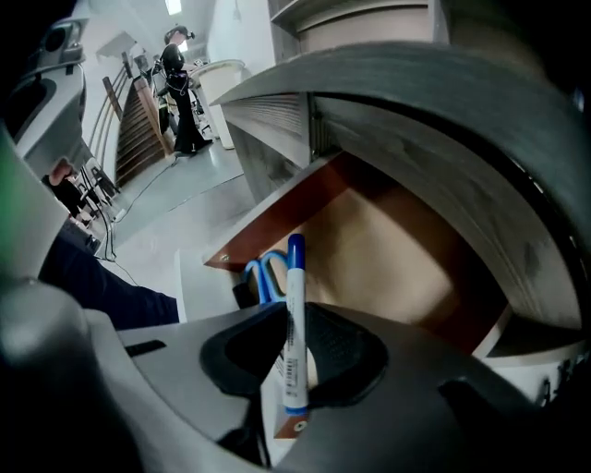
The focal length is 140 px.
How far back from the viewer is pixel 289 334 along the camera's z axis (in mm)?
95

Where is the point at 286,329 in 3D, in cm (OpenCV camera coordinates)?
(-0.7, 7.4, 9.6)

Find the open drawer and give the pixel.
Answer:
(278, 219)

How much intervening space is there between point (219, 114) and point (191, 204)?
80.4 centimetres

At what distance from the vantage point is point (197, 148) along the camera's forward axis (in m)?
1.380

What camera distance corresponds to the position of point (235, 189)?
758 millimetres

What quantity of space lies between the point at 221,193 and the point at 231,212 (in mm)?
206

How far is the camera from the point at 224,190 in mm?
771

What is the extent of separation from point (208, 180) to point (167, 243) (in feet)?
1.691

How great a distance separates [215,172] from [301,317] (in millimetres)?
1157

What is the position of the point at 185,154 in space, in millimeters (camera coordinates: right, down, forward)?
(-1328, -960, 1276)

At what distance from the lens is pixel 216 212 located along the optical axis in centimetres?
67.7

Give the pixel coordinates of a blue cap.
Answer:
(295, 252)

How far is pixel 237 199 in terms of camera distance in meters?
0.708

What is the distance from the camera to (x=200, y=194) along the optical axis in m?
0.796

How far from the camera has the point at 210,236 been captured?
59.7cm
